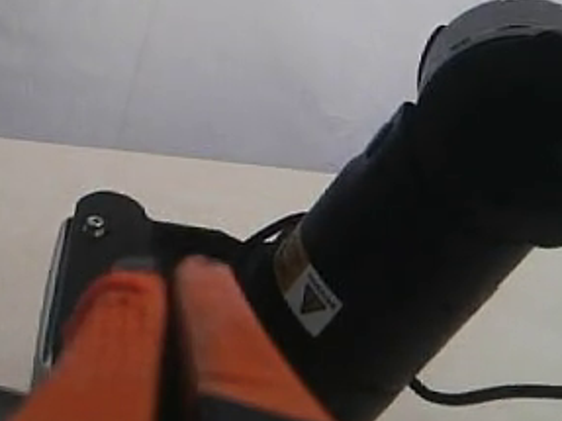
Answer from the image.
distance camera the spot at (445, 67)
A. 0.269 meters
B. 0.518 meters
A. 0.269 meters
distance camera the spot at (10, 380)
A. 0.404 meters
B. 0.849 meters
A. 0.404 meters
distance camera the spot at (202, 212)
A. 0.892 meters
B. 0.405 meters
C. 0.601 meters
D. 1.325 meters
C. 0.601 meters
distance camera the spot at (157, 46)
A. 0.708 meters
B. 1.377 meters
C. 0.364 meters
A. 0.708 meters
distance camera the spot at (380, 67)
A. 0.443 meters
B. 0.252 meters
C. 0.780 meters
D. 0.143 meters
C. 0.780 meters
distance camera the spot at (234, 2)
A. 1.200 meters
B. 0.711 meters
B. 0.711 meters
